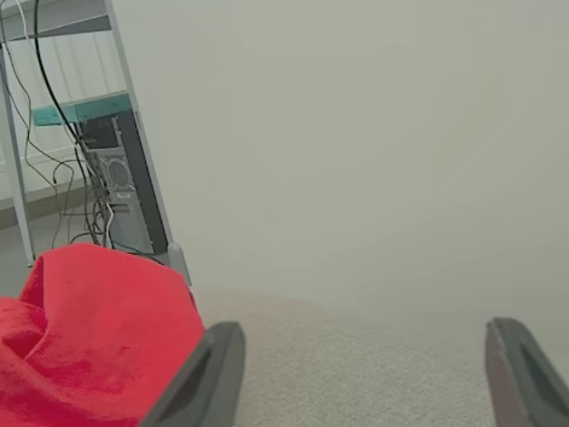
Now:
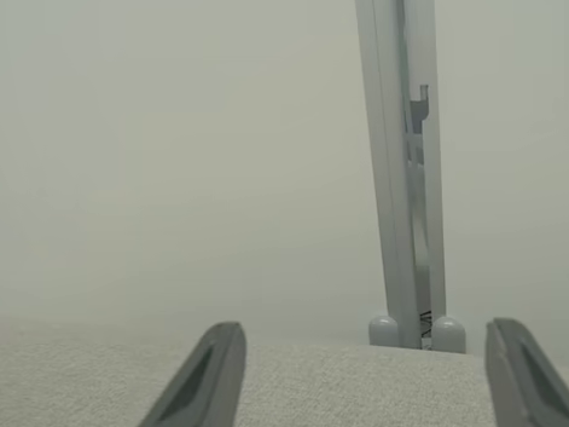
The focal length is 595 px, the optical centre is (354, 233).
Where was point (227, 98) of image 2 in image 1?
[529, 100]
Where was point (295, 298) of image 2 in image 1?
out of view
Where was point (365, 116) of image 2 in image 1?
out of view
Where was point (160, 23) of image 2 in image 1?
[467, 20]
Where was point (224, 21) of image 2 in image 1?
[539, 18]
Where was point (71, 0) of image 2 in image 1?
out of view
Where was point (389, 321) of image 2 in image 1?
out of view
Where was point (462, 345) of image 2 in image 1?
out of view
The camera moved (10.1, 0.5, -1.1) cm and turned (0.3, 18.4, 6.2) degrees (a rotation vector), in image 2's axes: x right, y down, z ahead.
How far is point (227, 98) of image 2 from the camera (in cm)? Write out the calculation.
In image 1: (529, 100)
Lens distortion: small
Corrected for the turn = (529, 100) rotated by (-0.3, -18.4, -6.2) degrees = (319, 101)
Disparity in x = 319 - 227 = 92 px
Pixels from centre = 319 - 354 = -35 px
Depth = (focal length * move right - pixels from centre * move ahead) / disparity = (595 * 10.1 - (-35) * (-1.1)) / 92 = (6009.5 - 38.5) / 92 = 5971 / 92 = 64.9 cm
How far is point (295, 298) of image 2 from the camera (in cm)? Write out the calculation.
In image 1: out of view, so can't triangulate
Estimated depth: about 72.7 cm
